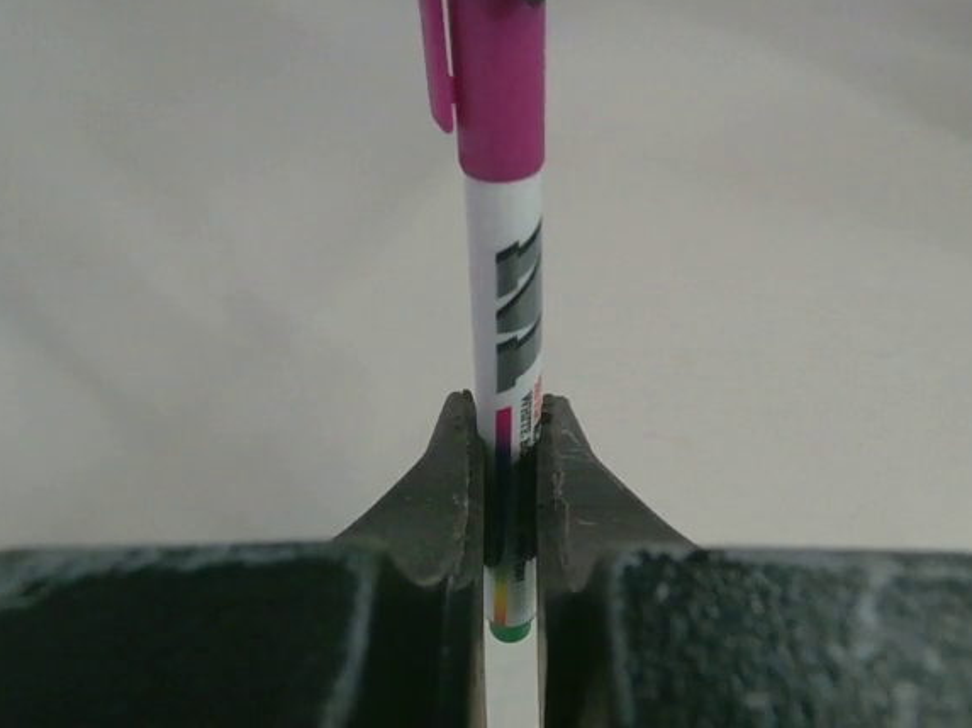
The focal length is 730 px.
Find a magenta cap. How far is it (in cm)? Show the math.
Location: (482, 75)
Opposite edges: (425, 52), (543, 38)
Size in the image = sqrt((543 - 425)**2 + (52 - 38)**2) = 119 px
Real size ~ 1.3 cm
Distance = focal length * real size / size in the image = 730 * 1.3 / 119 = 8.0 cm
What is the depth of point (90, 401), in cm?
27.6
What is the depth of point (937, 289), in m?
0.270
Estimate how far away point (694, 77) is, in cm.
32.9
